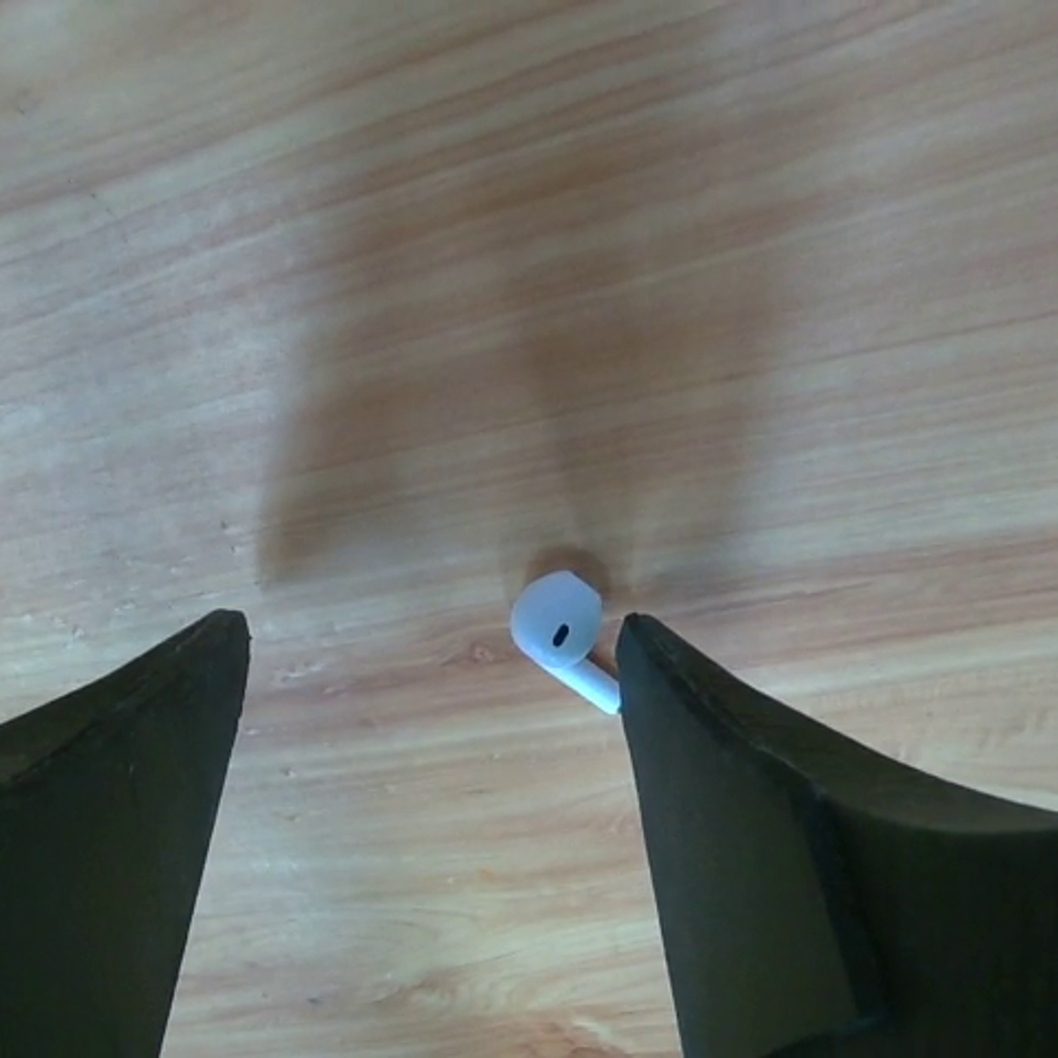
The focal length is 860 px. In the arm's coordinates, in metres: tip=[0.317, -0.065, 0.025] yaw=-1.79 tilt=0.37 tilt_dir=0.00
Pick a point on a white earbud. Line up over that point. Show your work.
White earbud: pixel (558, 629)
Spot straight below the gripper: (437, 601)
Error right in the picture ~ 0.022 m
Error up in the picture ~ 0.001 m
Picture right, in the arm's axes = (cos(yaw), sin(yaw)) = (cos(-1.79), sin(-1.79)) = (-0.217, -0.976)
Picture up, in the arm's axes = (-sin(yaw), cos(yaw)) = (0.976, -0.217)
Move = error right * picture right + error up * picture up = 0.022 * (-0.217, -0.976) + 0.001 * (0.976, -0.217) = (-0.004, -0.022) m
New position = tip + move = (0.317, -0.065) + (-0.004, -0.022) = (0.313, -0.087) m
Length of the move = sqrt((-0.004)**2 + (-0.022)**2) = 0.022 m
Already lined up (within 0.02 m)? 0.022 >= 0.02, so no
